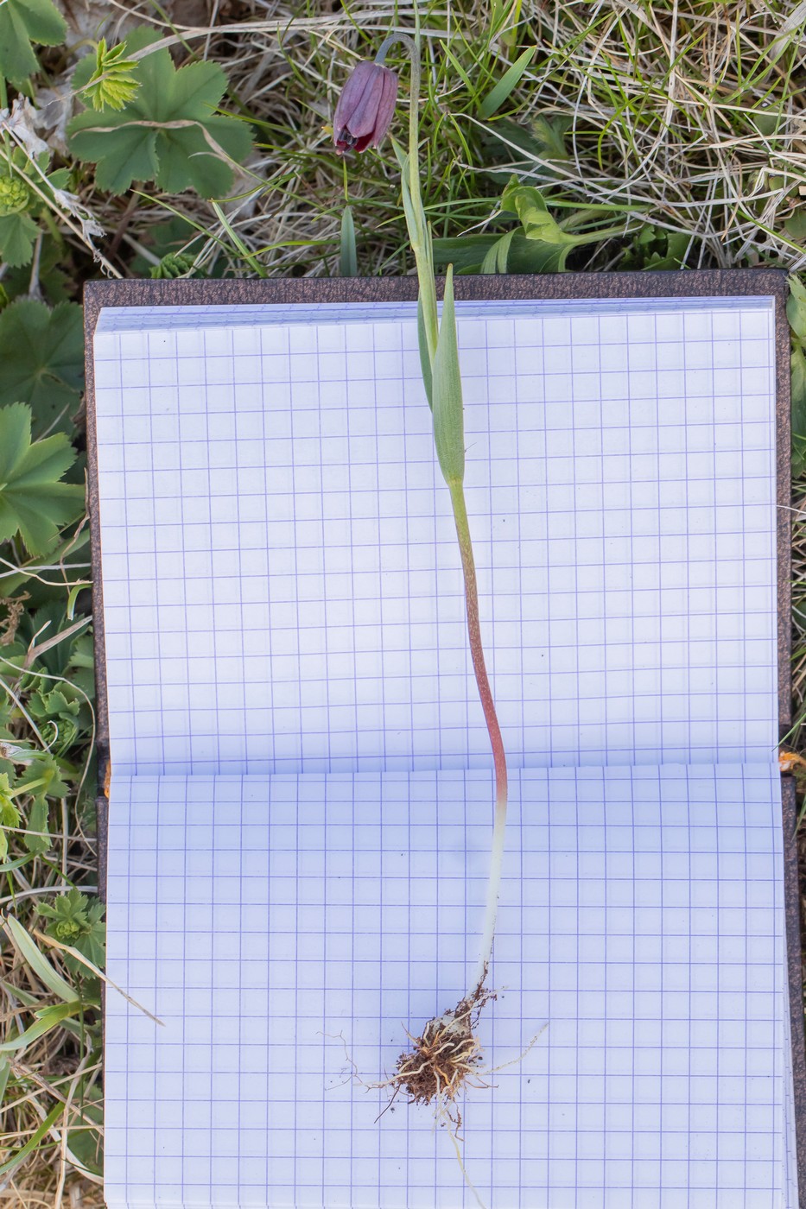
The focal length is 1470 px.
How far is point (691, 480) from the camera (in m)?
0.28
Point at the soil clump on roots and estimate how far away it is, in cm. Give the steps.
Location: (443, 1054)
Edges: (410, 1103), (486, 990)
Span in the image = √((486 − 410)² + (1103 − 990)²) = 136 px
Real span ≈ 2.5 cm
Distance = focal length × real span ÷ span in the image = 1470 × 2.5 ÷ 136 = 27.0 cm
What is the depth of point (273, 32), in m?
0.32
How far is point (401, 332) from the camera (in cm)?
28.0
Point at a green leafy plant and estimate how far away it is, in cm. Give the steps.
Location: (443, 399)
Edges: (418, 18), (460, 1118)
Span in the image = √((460 − 418)² + (1118 − 18)²) = 1101 px
Real span ≈ 19.7 cm
Distance = focal length × real span ÷ span in the image = 1470 × 19.7 ÷ 1101 = 26.3 cm
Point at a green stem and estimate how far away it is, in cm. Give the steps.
Location: (489, 725)
Edges: (460, 483), (482, 983)
Span in the image = √((482 − 460)² + (983 − 483)²) = 500 px
Real span ≈ 9.1 cm
Distance = focal length × real span ÷ span in the image = 1470 × 9.1 ÷ 500 = 26.8 cm
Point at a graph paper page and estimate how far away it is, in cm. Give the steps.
Location: (365, 541)
Edges: (104, 546), (772, 531)
Span in the image = √((772 − 104)² + (546 − 531)²) = 668 px
Real span ≈ 12.8 cm
Distance = focal length × real span ÷ span in the image = 1470 × 12.8 ÷ 668 = 28.2 cm
